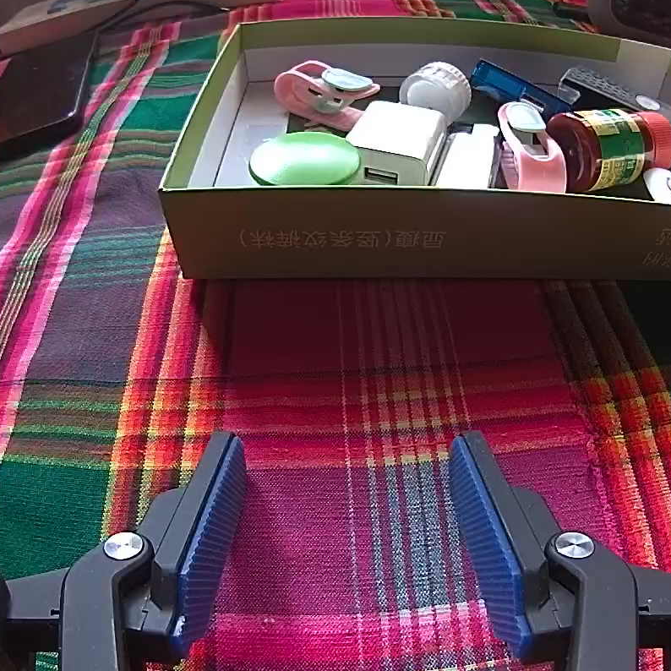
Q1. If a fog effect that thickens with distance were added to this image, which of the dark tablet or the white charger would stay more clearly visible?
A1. The white charger.

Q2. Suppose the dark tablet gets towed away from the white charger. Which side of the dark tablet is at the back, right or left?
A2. Right.

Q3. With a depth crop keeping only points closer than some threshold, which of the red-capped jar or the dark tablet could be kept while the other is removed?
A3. The red-capped jar.

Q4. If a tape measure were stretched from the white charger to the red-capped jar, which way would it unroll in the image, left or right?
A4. Right.

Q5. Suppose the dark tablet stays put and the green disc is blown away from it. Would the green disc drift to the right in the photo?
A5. Yes.

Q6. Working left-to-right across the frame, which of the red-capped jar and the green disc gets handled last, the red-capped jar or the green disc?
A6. The red-capped jar.

